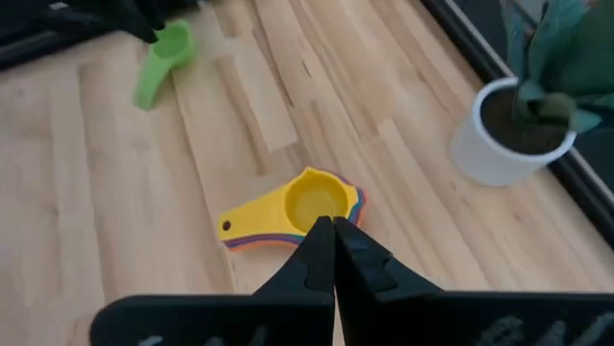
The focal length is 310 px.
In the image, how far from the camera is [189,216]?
1.228 ft

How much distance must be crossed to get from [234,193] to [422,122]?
252mm

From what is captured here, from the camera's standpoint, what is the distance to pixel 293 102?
421mm

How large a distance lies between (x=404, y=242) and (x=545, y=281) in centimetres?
14.4

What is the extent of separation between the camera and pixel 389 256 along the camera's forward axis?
7.5cm

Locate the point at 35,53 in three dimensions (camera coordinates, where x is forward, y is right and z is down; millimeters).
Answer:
(487, -423, -192)

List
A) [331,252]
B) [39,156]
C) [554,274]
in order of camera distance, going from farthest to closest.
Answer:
[39,156]
[554,274]
[331,252]

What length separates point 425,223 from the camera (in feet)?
1.142

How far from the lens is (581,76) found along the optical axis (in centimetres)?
22.2

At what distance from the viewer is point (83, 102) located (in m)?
0.453

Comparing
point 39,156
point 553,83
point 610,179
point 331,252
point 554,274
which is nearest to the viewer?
point 331,252

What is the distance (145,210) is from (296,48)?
304 millimetres

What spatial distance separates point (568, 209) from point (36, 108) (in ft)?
2.335

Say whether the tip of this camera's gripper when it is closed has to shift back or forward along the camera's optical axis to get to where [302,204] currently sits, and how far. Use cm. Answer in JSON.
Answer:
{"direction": "forward", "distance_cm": 20.6}

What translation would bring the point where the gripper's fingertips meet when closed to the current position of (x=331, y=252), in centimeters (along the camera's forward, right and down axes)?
(-3.3, -0.4, 0.0)

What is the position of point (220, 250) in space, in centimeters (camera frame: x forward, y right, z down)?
(35.6, -9.7, 8.6)

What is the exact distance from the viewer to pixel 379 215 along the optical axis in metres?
0.356

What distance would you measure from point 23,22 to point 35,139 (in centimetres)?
16.8

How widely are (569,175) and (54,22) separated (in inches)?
27.99

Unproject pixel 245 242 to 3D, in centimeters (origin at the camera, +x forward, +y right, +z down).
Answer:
(30.4, -5.8, 6.6)

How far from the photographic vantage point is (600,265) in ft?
1.043

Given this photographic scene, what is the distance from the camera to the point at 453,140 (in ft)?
1.206

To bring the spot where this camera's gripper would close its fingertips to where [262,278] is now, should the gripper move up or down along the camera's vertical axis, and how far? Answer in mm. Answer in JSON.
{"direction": "down", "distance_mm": 94}

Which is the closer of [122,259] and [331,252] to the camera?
[331,252]

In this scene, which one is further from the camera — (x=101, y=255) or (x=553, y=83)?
(x=101, y=255)

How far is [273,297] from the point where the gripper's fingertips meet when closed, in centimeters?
7.5
